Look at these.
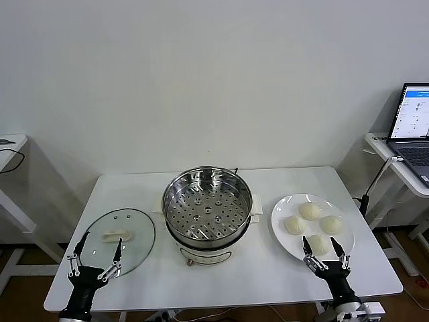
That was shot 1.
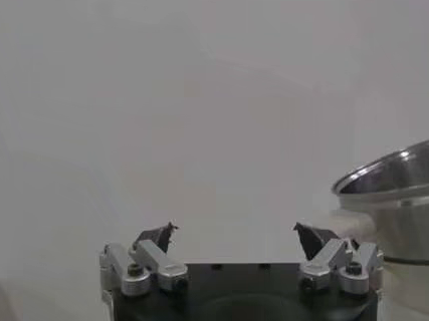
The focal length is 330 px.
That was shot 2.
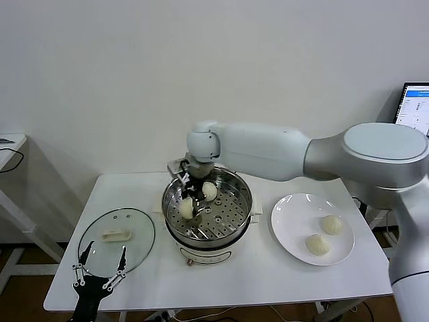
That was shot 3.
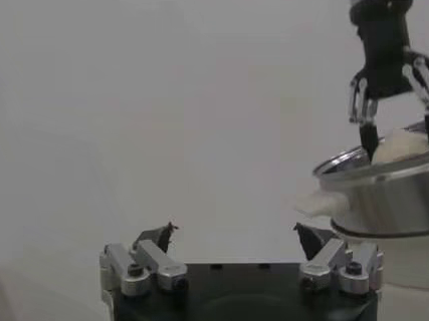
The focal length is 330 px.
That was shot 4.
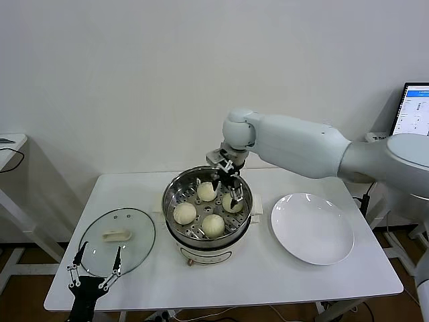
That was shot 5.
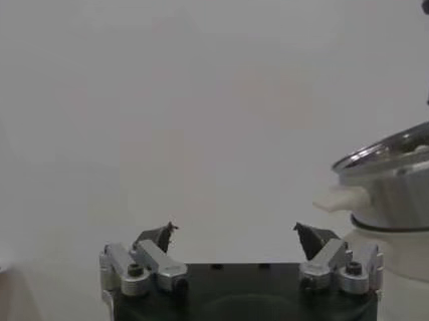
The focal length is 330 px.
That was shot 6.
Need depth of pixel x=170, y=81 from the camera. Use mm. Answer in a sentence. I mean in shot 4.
Pixel x=170, y=81 lies at roughly 646 mm from the camera.
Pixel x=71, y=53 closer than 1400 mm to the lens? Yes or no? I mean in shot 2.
Yes.
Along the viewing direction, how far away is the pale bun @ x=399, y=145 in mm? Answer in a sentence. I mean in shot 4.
The z-distance from the camera to the pale bun @ x=399, y=145 is 346 mm.
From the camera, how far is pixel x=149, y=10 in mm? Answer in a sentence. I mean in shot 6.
The range from the camera to pixel x=149, y=10 is 649 mm.
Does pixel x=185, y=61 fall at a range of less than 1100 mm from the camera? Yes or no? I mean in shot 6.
Yes.
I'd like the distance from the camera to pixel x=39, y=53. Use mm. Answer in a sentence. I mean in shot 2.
The distance from the camera to pixel x=39, y=53 is 647 mm.
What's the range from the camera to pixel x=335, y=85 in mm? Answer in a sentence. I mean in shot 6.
The estimated depth of pixel x=335, y=85 from the camera is 634 mm.
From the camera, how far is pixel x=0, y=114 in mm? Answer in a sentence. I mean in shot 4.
Judging by eye, pixel x=0, y=114 is 679 mm from the camera.
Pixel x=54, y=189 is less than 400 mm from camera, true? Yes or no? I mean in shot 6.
No.
